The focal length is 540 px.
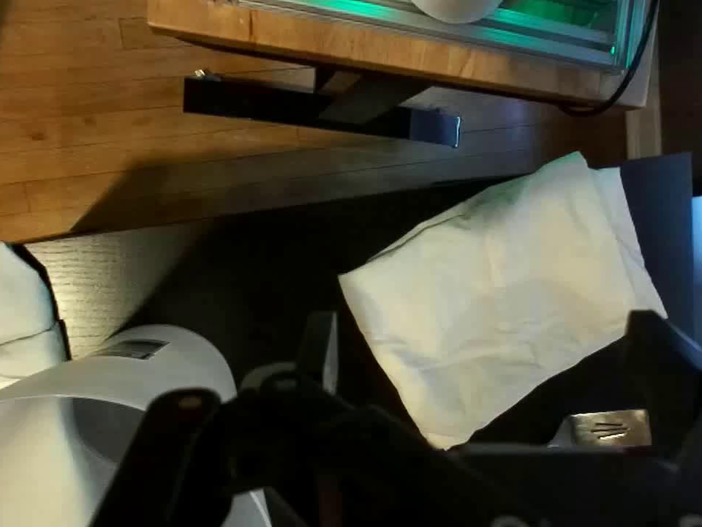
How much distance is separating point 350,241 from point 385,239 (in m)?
0.041

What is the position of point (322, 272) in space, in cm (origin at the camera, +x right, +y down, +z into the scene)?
(-3.2, 1.0, 60.4)

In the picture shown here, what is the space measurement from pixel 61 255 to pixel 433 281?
0.389 m

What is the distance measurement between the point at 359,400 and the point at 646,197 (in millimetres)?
456

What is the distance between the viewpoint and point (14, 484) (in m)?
0.431

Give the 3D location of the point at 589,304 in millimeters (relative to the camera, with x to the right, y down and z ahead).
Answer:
(296, 51, 651)

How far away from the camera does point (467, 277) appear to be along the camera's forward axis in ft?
2.076

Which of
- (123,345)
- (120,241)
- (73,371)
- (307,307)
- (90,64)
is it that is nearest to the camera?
(73,371)

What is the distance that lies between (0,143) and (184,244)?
880mm

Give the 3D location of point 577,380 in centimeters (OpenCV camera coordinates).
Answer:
(29.8, 15.5, 69.1)

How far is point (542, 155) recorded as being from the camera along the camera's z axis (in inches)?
57.71

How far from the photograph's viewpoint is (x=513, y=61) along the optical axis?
62.8 cm

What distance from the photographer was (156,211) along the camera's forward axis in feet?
4.153

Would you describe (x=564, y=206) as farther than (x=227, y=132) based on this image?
No

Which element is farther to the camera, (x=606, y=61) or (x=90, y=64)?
(x=90, y=64)

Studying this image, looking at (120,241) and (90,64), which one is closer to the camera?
(120,241)

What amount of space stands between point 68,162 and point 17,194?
12.5 centimetres

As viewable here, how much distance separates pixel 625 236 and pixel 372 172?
783 millimetres

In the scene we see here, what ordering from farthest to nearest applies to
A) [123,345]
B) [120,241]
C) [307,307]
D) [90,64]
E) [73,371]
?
[90,64], [307,307], [120,241], [123,345], [73,371]

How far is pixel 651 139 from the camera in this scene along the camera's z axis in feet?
4.641

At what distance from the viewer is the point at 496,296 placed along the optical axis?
2.115ft

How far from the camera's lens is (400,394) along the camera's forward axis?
0.639 m

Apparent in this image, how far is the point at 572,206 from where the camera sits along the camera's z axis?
2.040 feet
